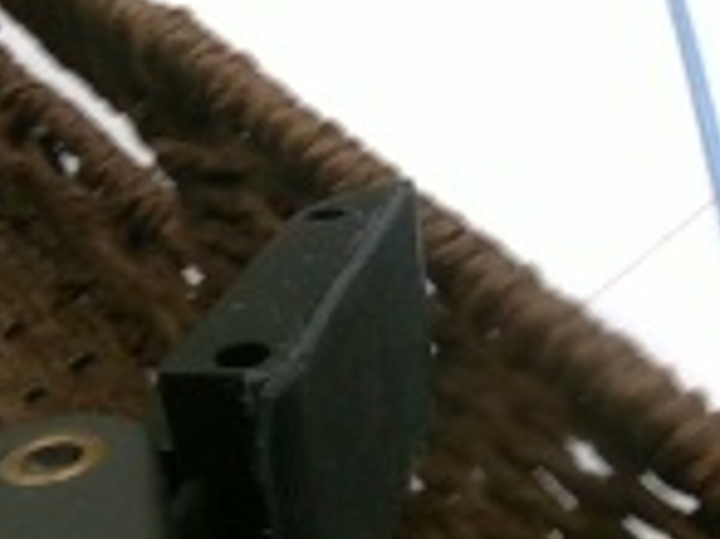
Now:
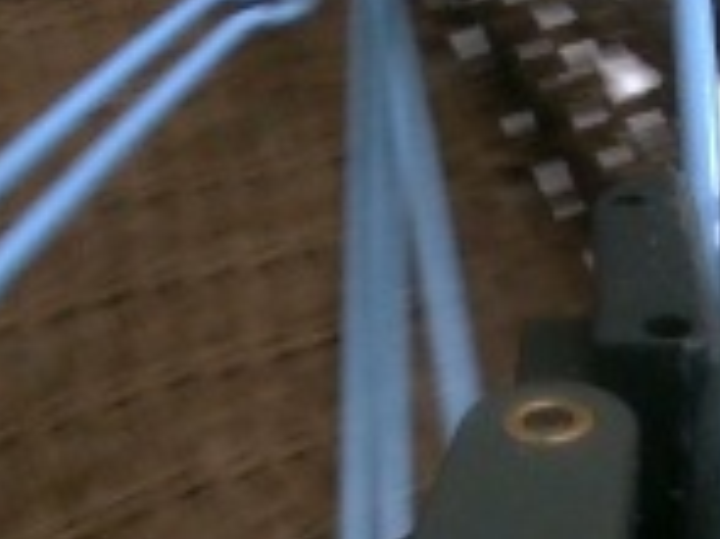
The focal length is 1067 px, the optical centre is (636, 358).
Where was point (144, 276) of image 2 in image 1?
out of view
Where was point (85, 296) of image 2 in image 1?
out of view
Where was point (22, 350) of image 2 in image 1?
out of view
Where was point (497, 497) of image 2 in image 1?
on the gripper
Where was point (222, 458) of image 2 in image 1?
out of view
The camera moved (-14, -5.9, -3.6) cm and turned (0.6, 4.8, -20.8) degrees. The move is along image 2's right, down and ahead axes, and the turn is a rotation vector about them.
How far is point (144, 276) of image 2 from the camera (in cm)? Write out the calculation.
In image 1: out of view, so can't triangulate
Estimated depth ≈ 24.5 cm
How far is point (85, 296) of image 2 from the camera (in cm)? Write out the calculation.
In image 1: out of view, so can't triangulate
Estimated depth ≈ 23.7 cm
